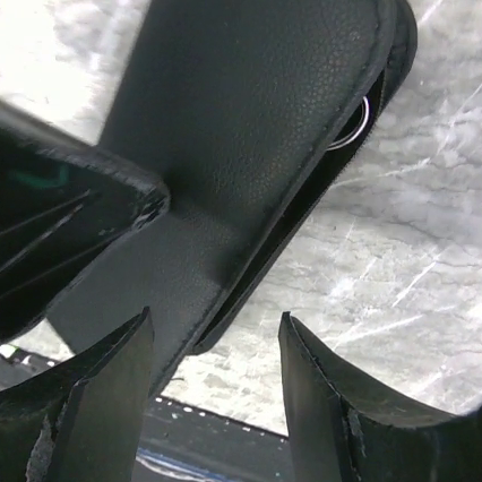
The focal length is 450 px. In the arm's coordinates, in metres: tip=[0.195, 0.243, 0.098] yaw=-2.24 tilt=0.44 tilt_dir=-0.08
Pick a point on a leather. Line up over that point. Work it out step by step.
Leather: pixel (239, 89)
Where the gripper would land: (236, 282)
Error right in the picture ≈ -0.002 m
Error up in the picture ≈ 0.069 m
Picture right, in the arm's axes = (cos(yaw), sin(yaw)) = (cos(-2.24), sin(-2.24)) = (-0.620, -0.784)
Picture up, in the arm's axes = (-sin(yaw), cos(yaw)) = (0.784, -0.620)
Move = error right · picture right + error up · picture up = -0.002 · (-0.620, -0.784) + 0.069 · (0.784, -0.620) = (0.055, -0.041) m
Target = tip + move = (0.195, 0.243) + (0.055, -0.041) = (0.250, 0.202) m
Distance to move = √(0.055² + (-0.041)²) = 0.069 m
Lined up to begin with (within 0.02 m)? 0.069 ≥ 0.02, so no
